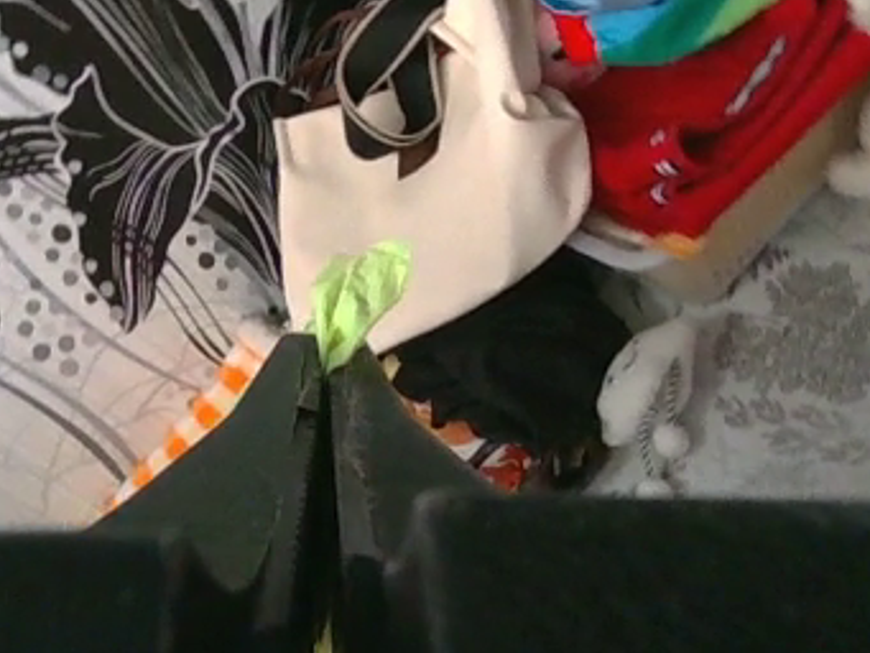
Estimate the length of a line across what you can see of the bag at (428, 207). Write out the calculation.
Physical span ≈ 21.4 cm
Opposite edges: (354, 31), (471, 306)
Span in the image = sqrt((471 - 354)^2 + (306 - 31)^2) = 299 px
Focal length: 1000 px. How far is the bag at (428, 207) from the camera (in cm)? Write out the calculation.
Distance = focal length * physical span / span in the image = 1000 * 21.4 / 299 = 71.6 cm
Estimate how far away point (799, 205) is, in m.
0.656
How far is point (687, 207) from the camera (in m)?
0.599
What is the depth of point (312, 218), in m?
0.795
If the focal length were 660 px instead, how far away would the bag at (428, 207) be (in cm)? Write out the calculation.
Distance = focal length * physical span / span in the image = 660 * 21.4 / 299 = 47.2 cm
